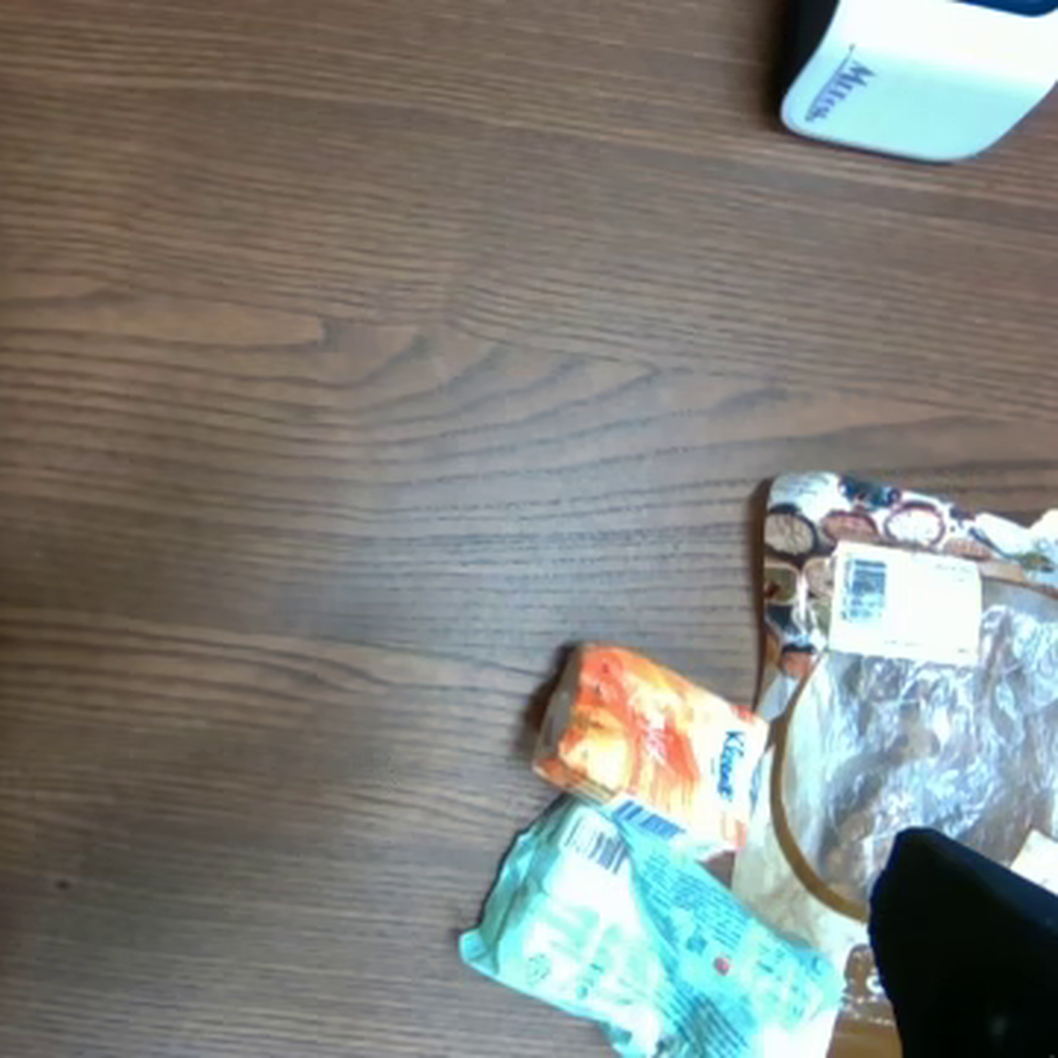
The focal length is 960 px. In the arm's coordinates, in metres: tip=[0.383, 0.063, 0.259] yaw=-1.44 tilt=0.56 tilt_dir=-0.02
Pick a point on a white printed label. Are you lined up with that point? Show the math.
White printed label: at (912, 603)
Spot straight below the gripper: (342, 688)
Gap right in the picture ≈ 0.203 m
Gap up in the picture ≈ 0.034 m
Picture right, in the arm's axes = (cos(yaw), sin(yaw)) = (cos(-1.44), sin(-1.44)) = (0.130, -0.991)
Picture up, in the arm's axes = (-sin(yaw), cos(yaw)) = (0.991, 0.130)
Move = gap right · picture right + gap up · picture up = 0.203 · (0.130, -0.991) + 0.034 · (0.991, 0.130) = (0.060, -0.197) m
Target = tip + move = (0.383, 0.063) + (0.060, -0.197) = (0.443, -0.134) m
Distance to move = √(0.060² + (-0.197)²) = 0.206 m
Lined up (within 0.02 m)? 0.206 ≥ 0.02, so no
